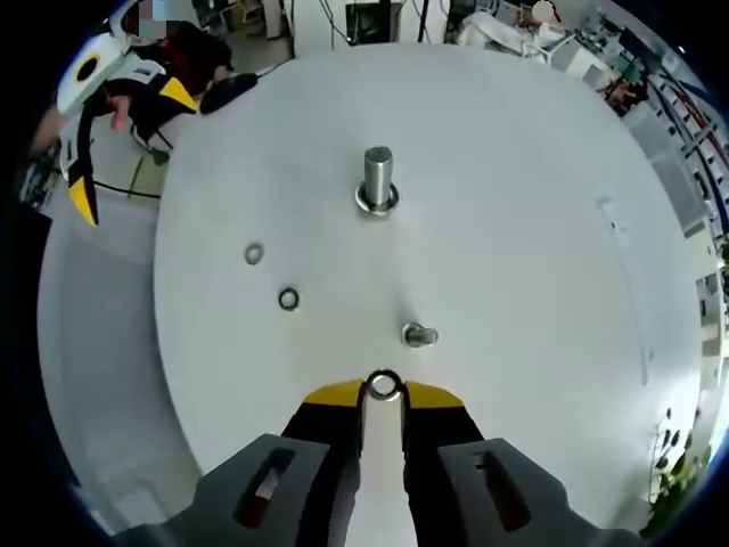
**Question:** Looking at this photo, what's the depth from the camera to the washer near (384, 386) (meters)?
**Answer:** The depth is 0.127 m.

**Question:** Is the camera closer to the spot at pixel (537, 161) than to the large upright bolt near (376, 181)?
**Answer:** Nope

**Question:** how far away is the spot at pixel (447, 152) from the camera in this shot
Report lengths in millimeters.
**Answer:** Close to 225 mm.

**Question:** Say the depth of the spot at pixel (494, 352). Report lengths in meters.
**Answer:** 0.176 m.

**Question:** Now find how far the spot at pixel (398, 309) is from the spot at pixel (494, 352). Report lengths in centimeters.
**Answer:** About 9.0 cm.

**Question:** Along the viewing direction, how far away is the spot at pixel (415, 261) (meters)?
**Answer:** Roughly 0.195 m from the viewpoint.

